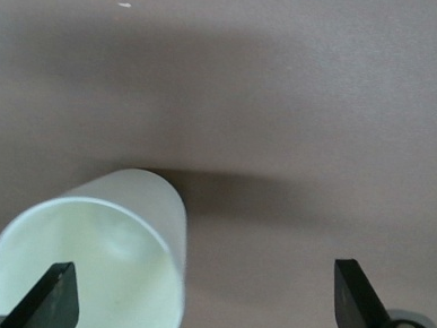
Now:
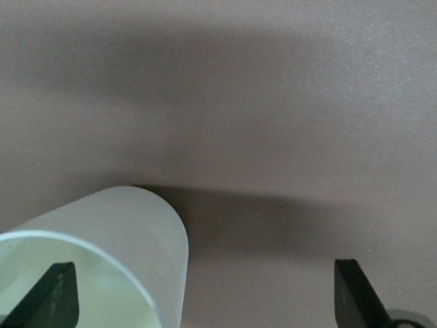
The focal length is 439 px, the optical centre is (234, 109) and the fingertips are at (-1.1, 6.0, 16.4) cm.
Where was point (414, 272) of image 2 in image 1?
[370, 238]
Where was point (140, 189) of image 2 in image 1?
[145, 171]
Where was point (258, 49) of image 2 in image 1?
[243, 54]
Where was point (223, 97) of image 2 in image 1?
[214, 94]
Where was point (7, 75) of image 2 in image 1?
[30, 75]
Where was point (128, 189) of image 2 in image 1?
[135, 171]
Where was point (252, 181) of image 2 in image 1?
[238, 164]
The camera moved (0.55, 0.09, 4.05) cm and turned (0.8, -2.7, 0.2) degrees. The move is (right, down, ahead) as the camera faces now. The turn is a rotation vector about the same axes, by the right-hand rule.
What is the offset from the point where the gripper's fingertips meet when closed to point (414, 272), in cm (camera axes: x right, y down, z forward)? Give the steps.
Same point in image 1: (370, 238)
Lens distortion: small
Without the rotation = (370, 238) rotated by (-0.8, 2.7, -0.2) degrees = (394, 246)
Disparity in y = 246 - 272 = -26 px
Pixels from centre = 246 - 109 = 137 px
Depth = (focal length × move down - pixels from centre × move ahead) / disparity = (439 × 0.09 - 137 × 4.05) / (-26) = (39.51 - 554.85) / (-26) = -515.34 / (-26) = 19.8 cm
Right of the camera = (x - centre x) × depth / focal length = (414 - 234) × 19.8 / 439 = 8.1 cm
Down from the camera = (y - centre y) × depth / focal length = (272 - 109) × 19.8 / 439 = 7.4 cm
From the fingertips = (right, down, depth) - fingertips = (8.1, 7.4, 19.8) - (-1.1, 6.0, 16.4) = (9.2, 1.4, 3.4) cm
Between the fingers? no
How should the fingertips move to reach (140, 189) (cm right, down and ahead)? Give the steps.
Same point in image 1: (145, 171)
Lens distortion: small
Without the rotation = (145, 171) rotated by (-0.8, 2.7, -0.2) degrees = (166, 177)
Disparity in x = 166 - 140 = 26 px
Pixels from centre = 166 - 234 = -68 px
Depth = (focal length × move right - pixels from centre × move ahead) / disparity = (439 × 0.55 - (-68) × 4.05) / 26 = (241.45 - (-275.4)) / 26 = 516.85 / 26 = 19.9 cm
Right of the camera = (x - centre x) × depth / focal length = (140 - 234) × 19.9 / 439 = -4.3 cm
Down from the camera = (y - centre y) × depth / focal length = (189 - 109) × 19.9 / 439 = 3.6 cm
From the fingertips = (right, down, depth) - fingertips = (-4.3, 3.6, 19.9) - (-1.1, 6.0, 16.4) = (-3.2, -2.4, 3.5) cm
Between the fingers? no
